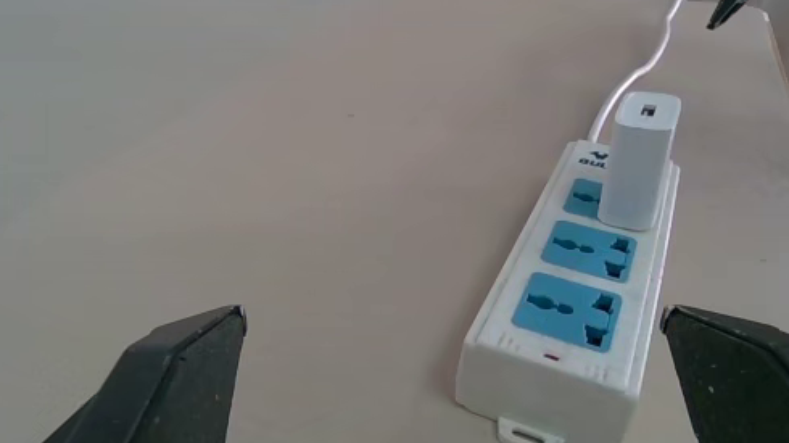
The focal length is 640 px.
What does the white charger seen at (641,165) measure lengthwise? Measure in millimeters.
Around 55 millimeters long.
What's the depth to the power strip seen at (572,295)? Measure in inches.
Maybe 8.8 inches.
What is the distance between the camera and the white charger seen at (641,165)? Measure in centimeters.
Depth: 24.4 centimeters.
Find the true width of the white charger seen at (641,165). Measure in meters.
Around 0.023 meters across.
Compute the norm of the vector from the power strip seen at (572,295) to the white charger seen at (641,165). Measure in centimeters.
approx 6.3 centimeters
